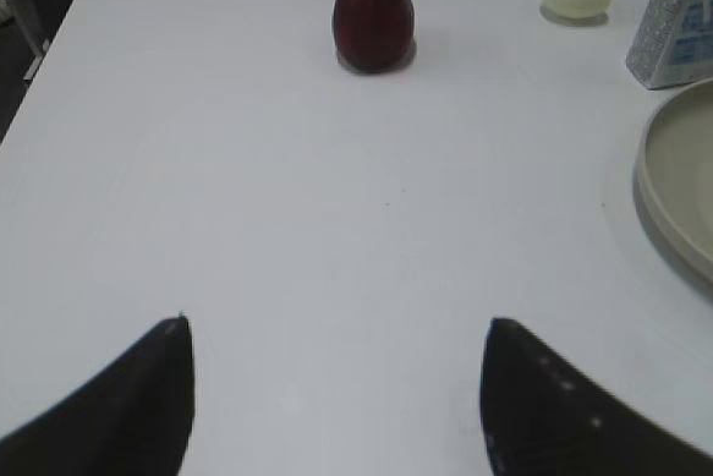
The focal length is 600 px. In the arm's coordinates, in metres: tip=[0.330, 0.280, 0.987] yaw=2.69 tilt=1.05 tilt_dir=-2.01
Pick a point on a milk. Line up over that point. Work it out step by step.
Milk: at (673, 26)
Going straight down, the gripper lands: below the image
Error right in the image ≈ 0.230 m
Error up in the image ≈ 0.307 m
Image right, in the arm's axes = (cos(yaw), sin(yaw)) = (cos(2.69), sin(2.69)) = (-0.900, 0.436)
Image up, in the arm's axes = (-sin(yaw), cos(yaw)) = (-0.436, -0.900)
Move = error right · image right + error up · image up = 0.230 · (-0.900, 0.436) + 0.307 · (-0.436, -0.900) = (-0.341, -0.176) m
Goal = tip + move = (0.330, 0.280) + (-0.341, -0.176) = (-0.011, 0.104) m
Length of the move = √((-0.341)² + (-0.176)²) = 0.384 m
Lined up before moving (within 0.02 m)? 0.384 ≥ 0.02, so no
